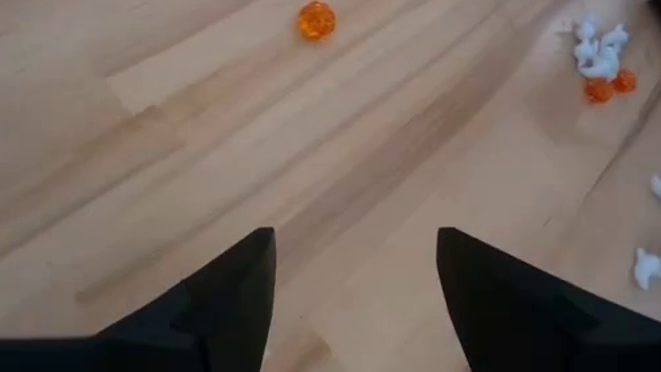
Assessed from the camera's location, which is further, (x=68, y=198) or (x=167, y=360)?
(x=68, y=198)

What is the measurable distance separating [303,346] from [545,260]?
0.196 m

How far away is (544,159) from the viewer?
1.116 ft

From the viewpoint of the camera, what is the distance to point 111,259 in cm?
19.9

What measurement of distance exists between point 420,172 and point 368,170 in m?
0.039

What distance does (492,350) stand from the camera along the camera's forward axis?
0.082 metres

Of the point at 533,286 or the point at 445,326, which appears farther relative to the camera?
the point at 445,326

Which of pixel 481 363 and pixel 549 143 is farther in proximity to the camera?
pixel 549 143

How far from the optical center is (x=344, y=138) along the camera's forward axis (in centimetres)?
26.5

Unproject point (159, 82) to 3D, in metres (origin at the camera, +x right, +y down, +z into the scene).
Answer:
(-0.090, -0.055, 0.222)

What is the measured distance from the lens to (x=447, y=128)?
0.303 metres

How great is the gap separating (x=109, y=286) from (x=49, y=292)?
0.078 feet

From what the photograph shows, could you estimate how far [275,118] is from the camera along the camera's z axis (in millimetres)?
248

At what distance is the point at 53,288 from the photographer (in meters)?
0.187

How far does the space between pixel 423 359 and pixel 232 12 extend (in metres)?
0.234

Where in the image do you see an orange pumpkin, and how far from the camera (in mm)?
(316, 20), 262 mm

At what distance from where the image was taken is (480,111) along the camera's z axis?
0.320 metres

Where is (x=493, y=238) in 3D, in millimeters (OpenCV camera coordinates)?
(113, 36, 302)
